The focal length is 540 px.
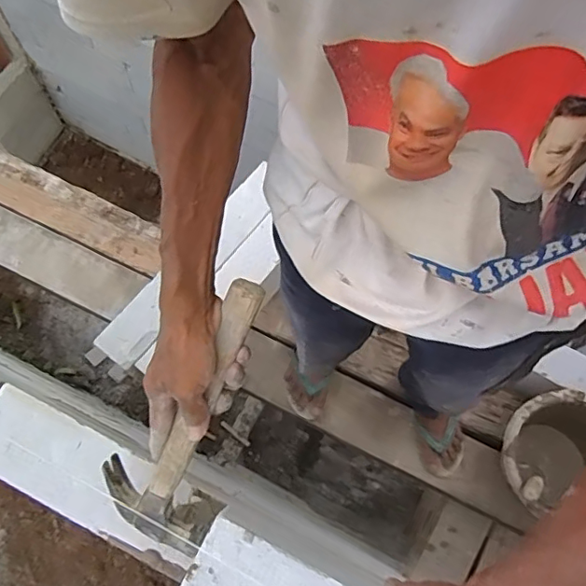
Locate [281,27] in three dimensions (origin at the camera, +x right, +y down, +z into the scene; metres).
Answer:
(-0.006, -0.134, 0.268)

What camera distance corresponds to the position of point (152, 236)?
1488 mm

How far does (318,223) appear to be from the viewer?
0.439 metres

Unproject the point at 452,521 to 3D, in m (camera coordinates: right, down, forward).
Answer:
(0.390, 0.560, 1.346)

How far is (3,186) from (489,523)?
159.7 centimetres

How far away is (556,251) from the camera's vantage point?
35.1 cm

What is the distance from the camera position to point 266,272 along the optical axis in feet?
4.085

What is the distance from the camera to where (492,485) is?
1287 millimetres

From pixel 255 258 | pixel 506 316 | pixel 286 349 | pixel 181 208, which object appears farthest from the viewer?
pixel 286 349

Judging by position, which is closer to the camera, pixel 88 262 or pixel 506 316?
pixel 506 316

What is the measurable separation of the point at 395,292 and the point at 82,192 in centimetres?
133.2

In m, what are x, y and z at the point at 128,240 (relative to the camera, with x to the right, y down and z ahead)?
(-0.459, -0.147, 1.482)

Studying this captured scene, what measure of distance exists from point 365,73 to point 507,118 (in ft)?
0.243

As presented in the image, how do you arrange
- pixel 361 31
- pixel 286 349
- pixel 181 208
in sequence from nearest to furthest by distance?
pixel 361 31
pixel 181 208
pixel 286 349

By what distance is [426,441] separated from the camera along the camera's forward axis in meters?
1.292

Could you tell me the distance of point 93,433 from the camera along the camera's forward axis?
68.5 cm

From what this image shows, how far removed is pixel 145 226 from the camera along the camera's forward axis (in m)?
1.498

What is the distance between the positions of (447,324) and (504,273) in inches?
2.99

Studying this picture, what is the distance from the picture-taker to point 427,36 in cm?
23.6

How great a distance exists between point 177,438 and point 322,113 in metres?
0.377

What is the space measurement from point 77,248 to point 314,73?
133.3 centimetres

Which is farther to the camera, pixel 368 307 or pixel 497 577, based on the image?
pixel 368 307

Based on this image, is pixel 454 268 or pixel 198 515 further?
pixel 198 515
